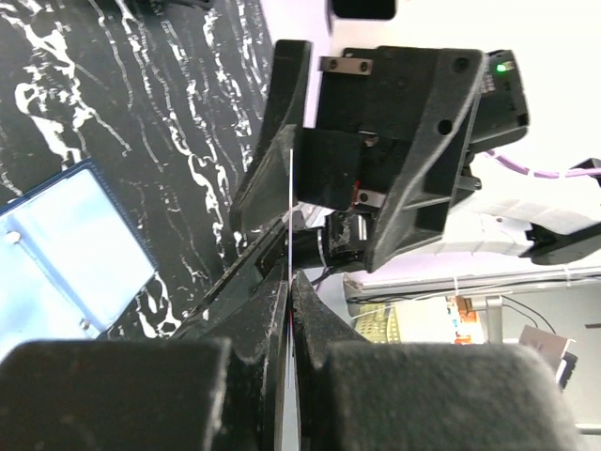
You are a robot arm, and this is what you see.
How far away does point <429, 54> sit from the point where this was shot (centimetres)? Tell me briefly.
Answer: About 19.1 cm.
When you look at this photo, can you tell me which of the two, point <289, 29> or point <203, 231>, is positioned farther away from the camera that took it? Tell me briefly.
Answer: It's point <289, 29>.
How far away does point <269, 266> sit from the point where this was shot (centimetres)? Tell me briefly.
Answer: Around 50.4 cm.
